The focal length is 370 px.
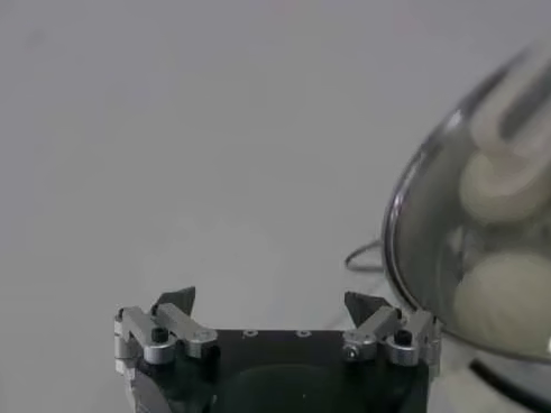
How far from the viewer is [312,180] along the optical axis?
570 mm

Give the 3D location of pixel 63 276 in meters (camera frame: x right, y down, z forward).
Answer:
(-0.336, 0.111, 0.561)

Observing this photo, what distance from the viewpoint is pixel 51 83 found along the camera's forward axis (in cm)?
50.7

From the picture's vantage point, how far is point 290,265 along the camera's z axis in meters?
0.597

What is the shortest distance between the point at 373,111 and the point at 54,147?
1.553ft

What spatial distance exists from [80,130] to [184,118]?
15.6 centimetres

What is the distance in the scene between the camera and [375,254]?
61.1 centimetres

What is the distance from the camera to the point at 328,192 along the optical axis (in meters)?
0.577

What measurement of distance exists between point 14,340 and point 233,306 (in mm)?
366

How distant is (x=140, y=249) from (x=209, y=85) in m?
0.270

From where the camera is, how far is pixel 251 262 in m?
0.589

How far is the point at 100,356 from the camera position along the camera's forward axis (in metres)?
0.594

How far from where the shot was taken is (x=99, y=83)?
20.09 inches

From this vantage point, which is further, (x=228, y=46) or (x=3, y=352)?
(x=3, y=352)

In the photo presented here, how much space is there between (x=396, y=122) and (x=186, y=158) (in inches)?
12.44

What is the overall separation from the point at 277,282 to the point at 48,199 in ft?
1.241

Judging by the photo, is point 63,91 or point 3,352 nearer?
point 63,91

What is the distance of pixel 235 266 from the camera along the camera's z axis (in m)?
0.588

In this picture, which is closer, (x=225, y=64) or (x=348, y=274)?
(x=225, y=64)

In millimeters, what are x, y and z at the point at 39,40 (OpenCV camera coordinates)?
(-332, -233, 496)

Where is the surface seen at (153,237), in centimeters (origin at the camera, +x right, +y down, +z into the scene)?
(-19.1, 4.8, 56.4)
